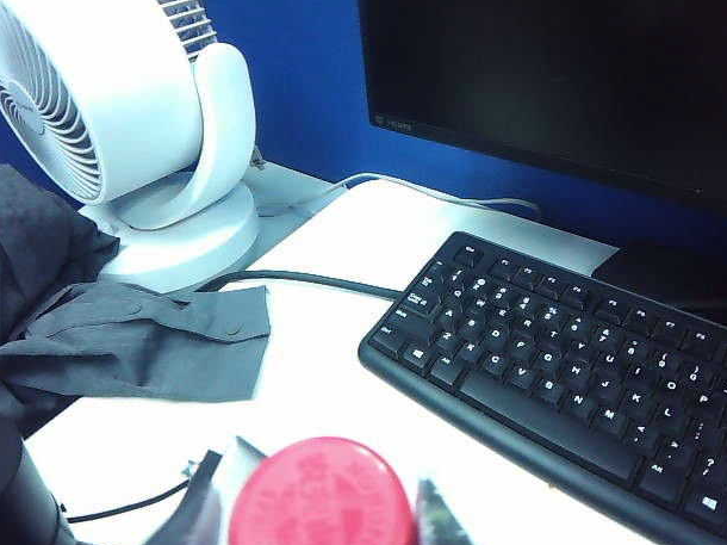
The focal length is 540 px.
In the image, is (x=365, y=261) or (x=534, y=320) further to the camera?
(x=365, y=261)

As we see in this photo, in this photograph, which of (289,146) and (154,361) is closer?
(154,361)

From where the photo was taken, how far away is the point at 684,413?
32.6 cm

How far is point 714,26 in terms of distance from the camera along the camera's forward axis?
0.820 ft

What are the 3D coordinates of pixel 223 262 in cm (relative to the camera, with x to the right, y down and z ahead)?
(-14.3, -1.0, 55.4)

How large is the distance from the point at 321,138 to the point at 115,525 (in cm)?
48.6

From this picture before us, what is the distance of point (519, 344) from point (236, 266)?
31.3cm

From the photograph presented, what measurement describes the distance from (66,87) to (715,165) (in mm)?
426

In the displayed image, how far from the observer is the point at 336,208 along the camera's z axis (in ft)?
1.876

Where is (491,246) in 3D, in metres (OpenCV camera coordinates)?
(0.107, -0.022, 0.450)

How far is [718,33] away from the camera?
251 millimetres

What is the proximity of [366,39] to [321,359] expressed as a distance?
0.763 feet

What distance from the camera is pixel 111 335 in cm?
39.2

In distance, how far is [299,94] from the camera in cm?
65.9

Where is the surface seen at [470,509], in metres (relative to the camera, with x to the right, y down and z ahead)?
(0.063, 0.140, 0.321)

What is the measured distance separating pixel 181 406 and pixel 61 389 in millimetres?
89

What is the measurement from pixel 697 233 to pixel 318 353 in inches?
12.90

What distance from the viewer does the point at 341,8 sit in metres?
0.549

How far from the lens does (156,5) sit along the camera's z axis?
43.8cm

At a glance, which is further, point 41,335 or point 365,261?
point 365,261

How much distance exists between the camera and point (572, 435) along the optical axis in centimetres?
32.9

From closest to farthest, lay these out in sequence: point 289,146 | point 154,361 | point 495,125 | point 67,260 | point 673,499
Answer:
point 673,499
point 495,125
point 154,361
point 67,260
point 289,146

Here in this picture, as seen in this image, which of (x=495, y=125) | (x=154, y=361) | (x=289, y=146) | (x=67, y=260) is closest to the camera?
(x=495, y=125)
